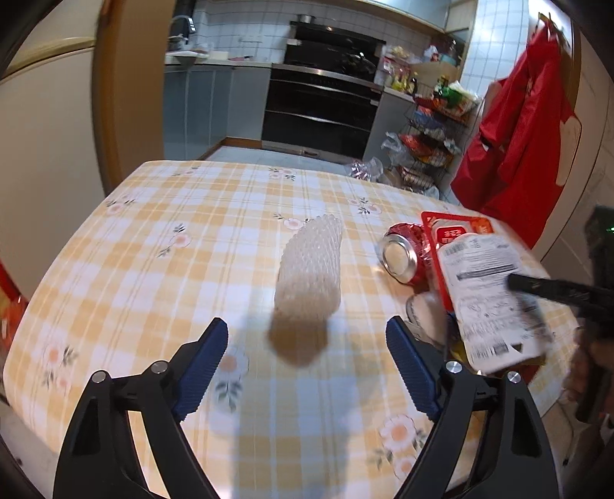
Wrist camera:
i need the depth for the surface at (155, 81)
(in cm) ~58.3 cm
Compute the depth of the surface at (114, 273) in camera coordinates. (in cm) ~22.2 cm
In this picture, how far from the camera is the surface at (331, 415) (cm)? ~16.9 cm
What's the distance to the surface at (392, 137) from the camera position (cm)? ~139.1 cm
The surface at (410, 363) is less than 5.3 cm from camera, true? No
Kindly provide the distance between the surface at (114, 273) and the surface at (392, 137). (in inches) ~65.1 in
